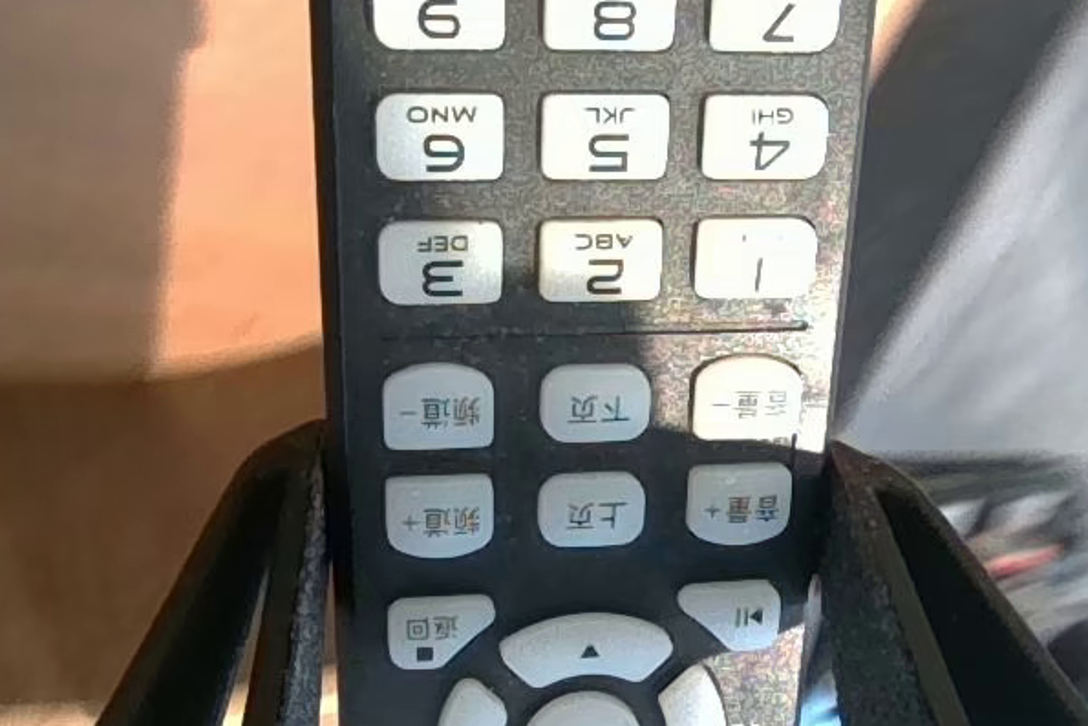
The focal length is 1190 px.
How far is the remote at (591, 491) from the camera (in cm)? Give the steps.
True size ≈ 5.2 cm
Edges: (330, 491), (820, 491)
Size in pixels = 820 - 330 = 490 px
Distance from the camera = focal length × true size / size in pixels = 1190 × 5.2 / 490 = 12.6 cm
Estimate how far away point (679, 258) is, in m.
0.117
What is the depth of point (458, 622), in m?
0.127
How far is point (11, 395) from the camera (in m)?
0.275
